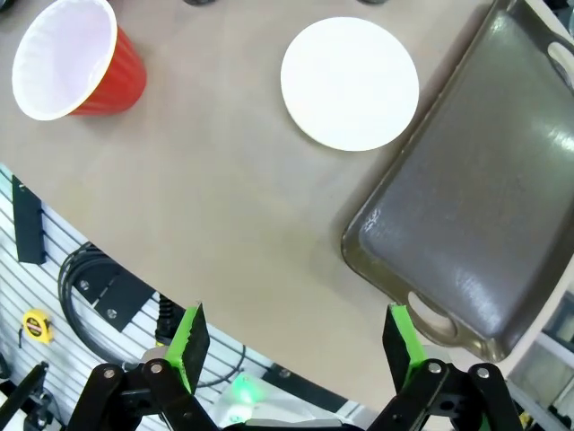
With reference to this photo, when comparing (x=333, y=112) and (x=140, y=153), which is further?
(x=140, y=153)

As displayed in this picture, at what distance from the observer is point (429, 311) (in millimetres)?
325

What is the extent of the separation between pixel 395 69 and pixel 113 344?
55.3 cm

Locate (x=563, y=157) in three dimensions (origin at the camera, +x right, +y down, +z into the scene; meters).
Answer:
(0.353, -0.082, 0.301)

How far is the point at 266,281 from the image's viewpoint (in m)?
0.311

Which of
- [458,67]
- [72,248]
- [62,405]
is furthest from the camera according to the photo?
[62,405]

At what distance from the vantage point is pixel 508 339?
1.078 ft

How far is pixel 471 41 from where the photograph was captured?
0.916 ft

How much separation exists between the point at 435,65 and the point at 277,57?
162mm

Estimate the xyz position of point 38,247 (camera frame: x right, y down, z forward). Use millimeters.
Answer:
(-407, 41, 417)

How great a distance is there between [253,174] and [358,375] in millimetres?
250

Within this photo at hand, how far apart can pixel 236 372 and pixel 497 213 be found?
0.441m

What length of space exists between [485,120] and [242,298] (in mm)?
317

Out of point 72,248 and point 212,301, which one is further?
point 72,248

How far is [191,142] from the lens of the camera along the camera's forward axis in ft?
0.934

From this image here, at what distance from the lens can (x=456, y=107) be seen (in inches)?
11.38

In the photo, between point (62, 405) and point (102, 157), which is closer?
point (102, 157)

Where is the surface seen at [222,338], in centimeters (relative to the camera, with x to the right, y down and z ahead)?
(-10.0, 17.7, 46.9)

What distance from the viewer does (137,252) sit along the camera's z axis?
0.299m

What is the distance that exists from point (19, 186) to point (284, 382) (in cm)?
54.0

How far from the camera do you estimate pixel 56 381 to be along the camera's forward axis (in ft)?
1.553

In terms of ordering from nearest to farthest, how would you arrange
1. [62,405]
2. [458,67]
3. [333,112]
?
1. [333,112]
2. [458,67]
3. [62,405]

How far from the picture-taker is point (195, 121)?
0.924 feet
